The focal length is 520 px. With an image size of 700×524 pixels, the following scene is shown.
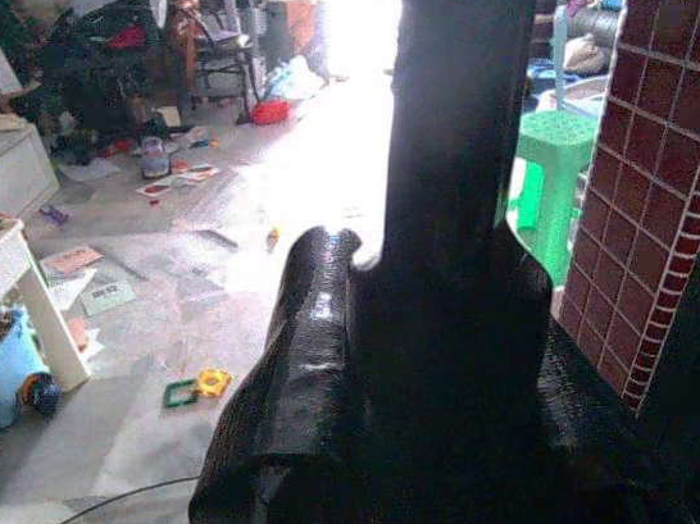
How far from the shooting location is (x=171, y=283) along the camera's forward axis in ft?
4.149

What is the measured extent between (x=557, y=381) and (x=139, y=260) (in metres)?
1.417

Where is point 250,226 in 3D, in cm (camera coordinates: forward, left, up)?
(147.3, 27.4, 10.0)

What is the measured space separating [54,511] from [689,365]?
2.947 feet

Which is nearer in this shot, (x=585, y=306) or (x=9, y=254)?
(x=585, y=306)

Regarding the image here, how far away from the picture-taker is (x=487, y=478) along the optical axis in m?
0.061

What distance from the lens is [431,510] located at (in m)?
0.063

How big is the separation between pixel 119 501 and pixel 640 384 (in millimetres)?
778

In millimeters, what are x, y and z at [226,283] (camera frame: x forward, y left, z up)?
(1249, 290, -52)

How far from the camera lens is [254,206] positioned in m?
1.568

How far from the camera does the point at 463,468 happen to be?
0.196ft

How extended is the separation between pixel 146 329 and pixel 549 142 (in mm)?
907

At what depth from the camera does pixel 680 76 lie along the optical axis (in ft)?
1.120

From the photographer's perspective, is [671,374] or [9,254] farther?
[9,254]

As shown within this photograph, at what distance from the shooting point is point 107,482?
2.806 feet

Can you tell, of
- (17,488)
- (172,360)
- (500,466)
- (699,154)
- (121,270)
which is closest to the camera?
(500,466)

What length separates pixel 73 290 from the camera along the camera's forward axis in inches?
49.86
